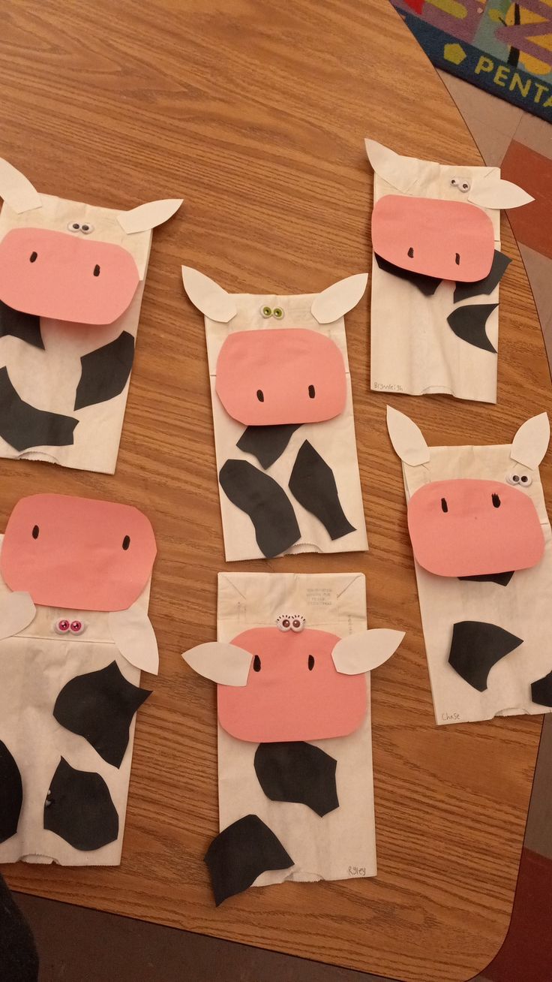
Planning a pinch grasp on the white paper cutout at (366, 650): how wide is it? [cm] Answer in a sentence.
Measured across, the white paper cutout at (366, 650) comes to 3 cm.
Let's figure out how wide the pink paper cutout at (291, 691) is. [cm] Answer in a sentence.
From the image, the width of the pink paper cutout at (291, 691) is estimated at 13 cm.
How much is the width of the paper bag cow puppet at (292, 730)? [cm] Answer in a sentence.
Side to side, the width of the paper bag cow puppet at (292, 730) is about 13 cm.
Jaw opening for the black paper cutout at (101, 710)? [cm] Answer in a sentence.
The estimated width of the black paper cutout at (101, 710) is 8 cm.
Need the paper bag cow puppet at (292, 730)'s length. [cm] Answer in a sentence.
The span of the paper bag cow puppet at (292, 730) along its longest direction is 26 cm.
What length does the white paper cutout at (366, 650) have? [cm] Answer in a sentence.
The actual length of the white paper cutout at (366, 650) is close to 7 cm.
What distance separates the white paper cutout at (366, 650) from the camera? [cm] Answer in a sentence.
The white paper cutout at (366, 650) sits 95 cm from the camera.
